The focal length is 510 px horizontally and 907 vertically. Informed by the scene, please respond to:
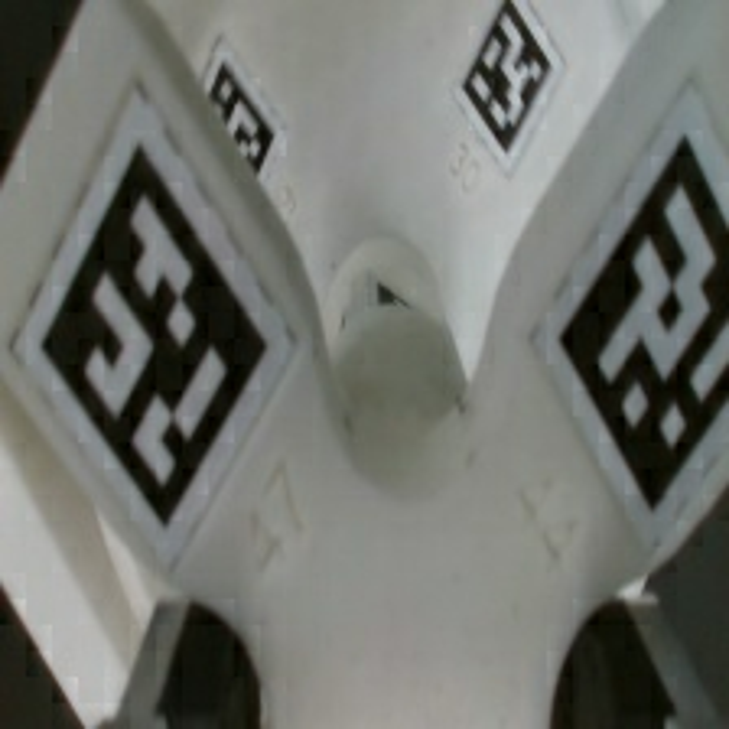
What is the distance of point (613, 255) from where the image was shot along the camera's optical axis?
2.38 inches

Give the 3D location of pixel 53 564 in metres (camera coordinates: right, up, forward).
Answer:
(-0.103, -0.038, 0.169)

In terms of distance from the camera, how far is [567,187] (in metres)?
0.062

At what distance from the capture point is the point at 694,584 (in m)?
0.199

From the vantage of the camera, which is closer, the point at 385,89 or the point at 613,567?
the point at 613,567

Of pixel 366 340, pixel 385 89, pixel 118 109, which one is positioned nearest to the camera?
pixel 118 109

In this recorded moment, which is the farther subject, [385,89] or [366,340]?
[385,89]

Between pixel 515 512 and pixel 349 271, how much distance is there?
10.5cm

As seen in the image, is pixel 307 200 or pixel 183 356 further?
pixel 307 200

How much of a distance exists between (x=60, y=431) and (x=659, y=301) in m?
0.073

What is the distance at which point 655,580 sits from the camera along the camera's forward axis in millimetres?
199

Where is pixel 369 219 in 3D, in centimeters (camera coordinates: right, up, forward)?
(0.0, 2.6, 17.3)

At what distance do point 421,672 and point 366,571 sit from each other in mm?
12

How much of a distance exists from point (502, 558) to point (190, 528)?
0.042 metres

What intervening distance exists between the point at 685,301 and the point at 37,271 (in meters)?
0.076

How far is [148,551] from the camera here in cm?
6.8

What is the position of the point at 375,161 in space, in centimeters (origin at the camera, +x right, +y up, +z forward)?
(0.2, 3.7, 17.0)

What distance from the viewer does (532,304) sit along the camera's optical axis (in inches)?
2.45

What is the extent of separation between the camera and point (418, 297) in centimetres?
15.6

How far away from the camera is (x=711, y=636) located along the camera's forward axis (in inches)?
7.98

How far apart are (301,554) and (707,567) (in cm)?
19.2

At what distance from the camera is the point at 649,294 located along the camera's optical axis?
6.1 cm

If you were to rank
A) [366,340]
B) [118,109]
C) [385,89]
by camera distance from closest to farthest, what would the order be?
[118,109] → [366,340] → [385,89]
